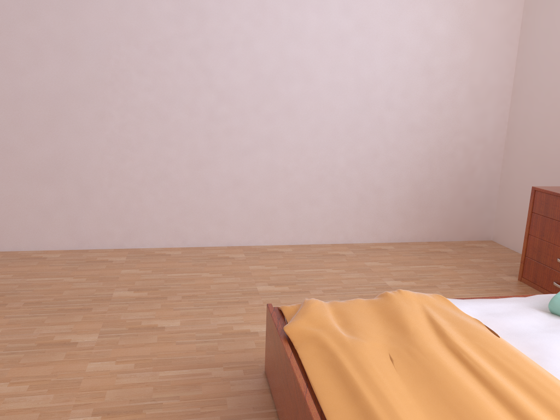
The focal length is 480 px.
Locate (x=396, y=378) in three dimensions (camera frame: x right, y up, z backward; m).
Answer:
(0.33, -0.48, -1.39)

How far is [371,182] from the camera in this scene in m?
3.77

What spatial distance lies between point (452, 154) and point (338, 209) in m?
1.01

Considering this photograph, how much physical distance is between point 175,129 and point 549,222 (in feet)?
8.13

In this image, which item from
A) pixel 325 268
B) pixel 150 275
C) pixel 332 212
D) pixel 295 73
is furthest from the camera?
pixel 332 212

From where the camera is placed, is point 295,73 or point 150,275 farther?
point 295,73

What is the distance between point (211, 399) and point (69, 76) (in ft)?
7.87

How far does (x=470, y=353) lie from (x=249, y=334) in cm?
109

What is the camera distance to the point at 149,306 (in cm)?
257

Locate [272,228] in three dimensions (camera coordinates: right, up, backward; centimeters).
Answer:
(-6, -14, -370)

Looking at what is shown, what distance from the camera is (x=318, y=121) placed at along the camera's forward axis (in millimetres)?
3581

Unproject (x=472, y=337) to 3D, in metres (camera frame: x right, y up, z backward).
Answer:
(0.64, -0.43, -1.62)

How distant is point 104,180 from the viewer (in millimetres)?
3386

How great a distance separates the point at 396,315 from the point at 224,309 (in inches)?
42.7

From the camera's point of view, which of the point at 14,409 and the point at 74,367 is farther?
the point at 74,367

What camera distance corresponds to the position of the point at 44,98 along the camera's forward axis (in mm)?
3198

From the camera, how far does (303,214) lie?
12.2 feet

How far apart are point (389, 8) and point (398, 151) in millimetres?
1038

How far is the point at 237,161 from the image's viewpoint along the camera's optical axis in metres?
3.53

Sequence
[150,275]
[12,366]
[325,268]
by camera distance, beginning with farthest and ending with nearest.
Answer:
1. [325,268]
2. [150,275]
3. [12,366]

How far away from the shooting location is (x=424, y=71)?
144 inches

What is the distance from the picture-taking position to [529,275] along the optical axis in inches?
121
